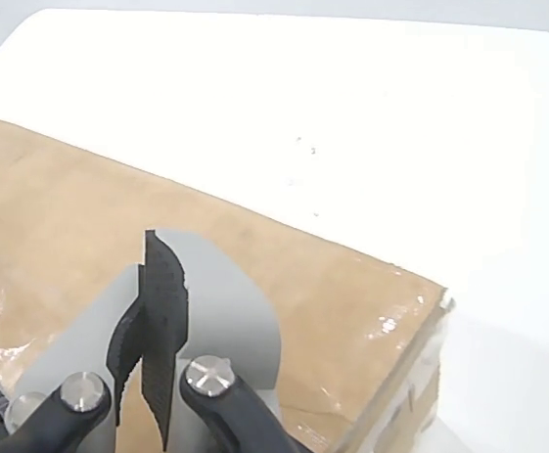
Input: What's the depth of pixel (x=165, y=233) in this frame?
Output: 4.5 in
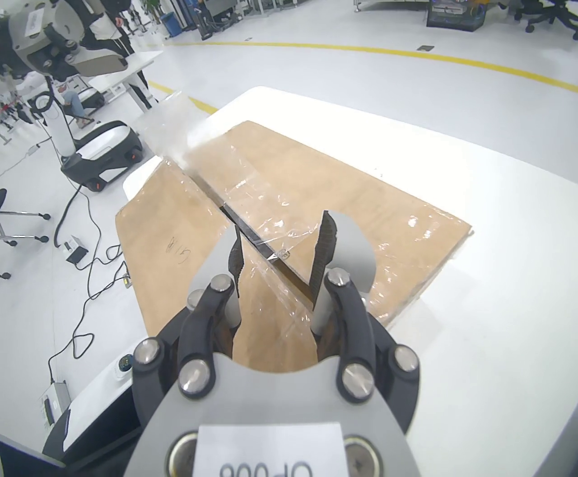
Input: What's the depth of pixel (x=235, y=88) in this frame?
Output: 92.1 in
